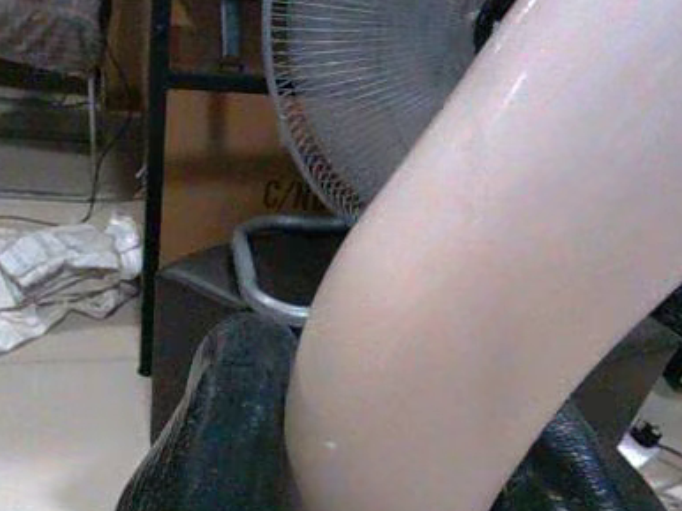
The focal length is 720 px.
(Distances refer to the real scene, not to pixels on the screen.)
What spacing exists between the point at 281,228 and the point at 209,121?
26.9 cm

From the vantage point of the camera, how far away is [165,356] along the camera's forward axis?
86.6cm

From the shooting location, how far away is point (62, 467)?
35.62 inches

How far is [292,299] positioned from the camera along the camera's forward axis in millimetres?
764

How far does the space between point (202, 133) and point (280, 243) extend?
0.982 feet

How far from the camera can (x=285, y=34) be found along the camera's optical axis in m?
0.637

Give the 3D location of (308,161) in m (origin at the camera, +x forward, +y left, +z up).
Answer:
(0.688, 0.032, 0.089)

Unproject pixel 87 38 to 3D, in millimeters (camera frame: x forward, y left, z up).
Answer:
(1343, 476, 407)

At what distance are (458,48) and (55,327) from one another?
79.6 cm

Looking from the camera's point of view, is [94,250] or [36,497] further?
[94,250]

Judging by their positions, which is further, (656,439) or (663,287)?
(656,439)

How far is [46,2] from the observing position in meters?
1.334

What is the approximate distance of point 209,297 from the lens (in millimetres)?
796

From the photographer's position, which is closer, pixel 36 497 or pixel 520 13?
pixel 520 13

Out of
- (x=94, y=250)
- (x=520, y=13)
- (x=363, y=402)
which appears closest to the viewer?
(x=363, y=402)

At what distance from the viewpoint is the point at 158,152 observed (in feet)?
3.058

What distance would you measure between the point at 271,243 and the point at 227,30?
281 millimetres

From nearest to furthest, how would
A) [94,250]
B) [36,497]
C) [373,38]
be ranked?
1. [373,38]
2. [36,497]
3. [94,250]

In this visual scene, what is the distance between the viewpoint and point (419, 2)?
64.9 cm

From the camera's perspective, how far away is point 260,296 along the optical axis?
0.757 metres

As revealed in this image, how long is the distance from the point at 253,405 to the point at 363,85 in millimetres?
625

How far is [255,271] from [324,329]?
0.748 meters

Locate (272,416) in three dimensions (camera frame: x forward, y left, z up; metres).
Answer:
(0.064, 0.006, -0.014)
